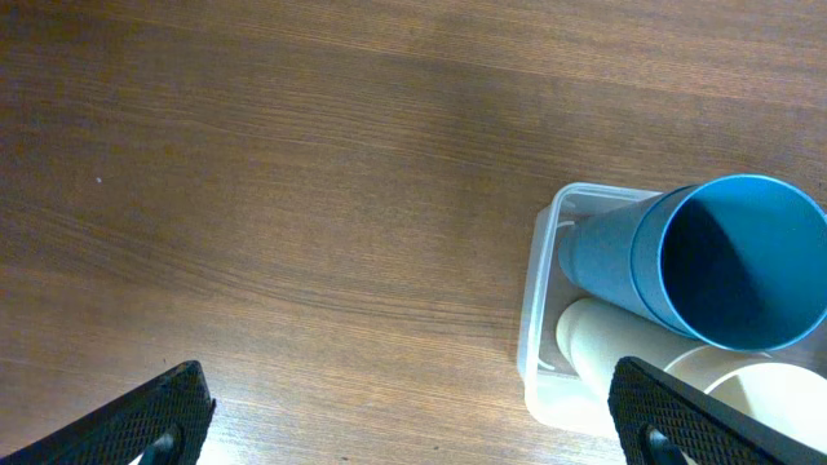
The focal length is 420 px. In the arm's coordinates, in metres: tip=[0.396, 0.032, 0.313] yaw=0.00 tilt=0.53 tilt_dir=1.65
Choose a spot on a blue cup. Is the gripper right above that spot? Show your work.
Blue cup: pixel (704, 257)
Where the gripper would land: (426, 292)
Error right in the image ≈ 0.196 m
Error up in the image ≈ 0.035 m
Image right, in the arm's axes = (cos(yaw), sin(yaw)) = (cos(0.00), sin(0.00)) = (1.000, 0.000)
Image up, in the arm's axes = (-sin(yaw), cos(yaw)) = (0.000, 1.000)
Move = error right × image right + error up × image up = 0.196 × (1.000, 0.000) + 0.035 × (0.000, 1.000) = (0.196, 0.035) m
Goal = tip + move = (0.396, 0.032) + (0.196, 0.035) = (0.592, 0.067) m
Length of the move = √(0.196² + 0.035²) = 0.199 m
Lined up (within 0.02 m)? 0.199 ≥ 0.02, so no
